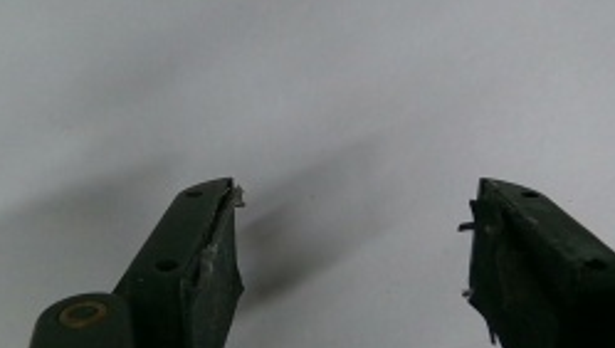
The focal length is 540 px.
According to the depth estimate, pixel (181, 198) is 0.09 metres from the camera.
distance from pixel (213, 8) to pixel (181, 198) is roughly 0.06 metres
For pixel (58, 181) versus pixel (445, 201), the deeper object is pixel (445, 201).
